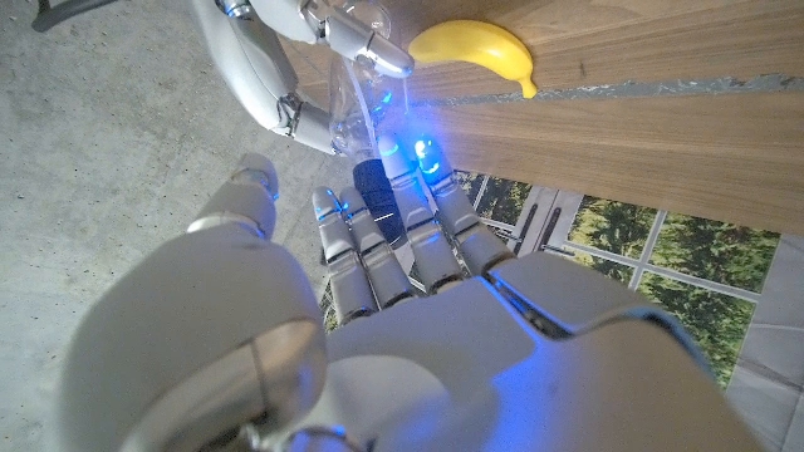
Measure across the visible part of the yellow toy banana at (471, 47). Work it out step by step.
True span ≈ 13.0 cm
Edge pixels: (423, 32), (532, 68)
Span in pixels = sqrt((532 - 423)^2 + (68 - 32)^2) = 115 px
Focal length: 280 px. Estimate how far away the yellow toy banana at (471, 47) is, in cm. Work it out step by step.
Distance = focal length * true span / span in pixels = 280 * 13.0 / 115 = 31.7 cm
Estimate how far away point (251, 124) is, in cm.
77.4
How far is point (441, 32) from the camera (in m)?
0.31
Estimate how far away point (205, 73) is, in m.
0.68
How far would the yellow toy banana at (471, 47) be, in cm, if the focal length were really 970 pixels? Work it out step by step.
Distance = focal length * true span / span in pixels = 970 * 13.0 / 115 = 109.7 cm
